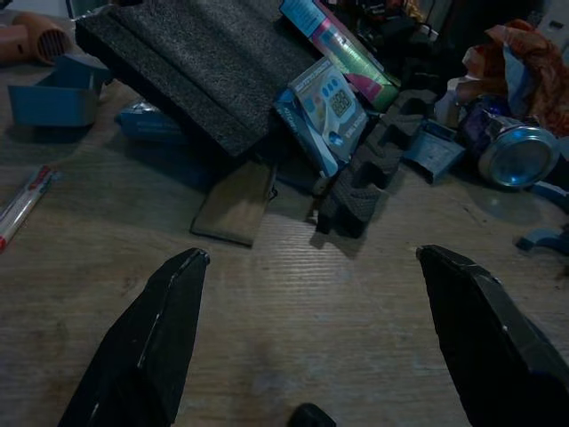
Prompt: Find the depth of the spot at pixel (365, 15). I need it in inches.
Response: approximately 15.7 in

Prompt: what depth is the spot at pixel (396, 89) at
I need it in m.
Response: approximately 0.358 m

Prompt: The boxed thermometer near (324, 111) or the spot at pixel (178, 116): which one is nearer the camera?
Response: the spot at pixel (178, 116)

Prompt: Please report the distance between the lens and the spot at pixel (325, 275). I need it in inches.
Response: approximately 8.8 in

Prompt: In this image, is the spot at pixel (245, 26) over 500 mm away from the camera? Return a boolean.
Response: false

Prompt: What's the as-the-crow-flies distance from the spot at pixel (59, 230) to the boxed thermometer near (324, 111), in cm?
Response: approximately 19.7 cm

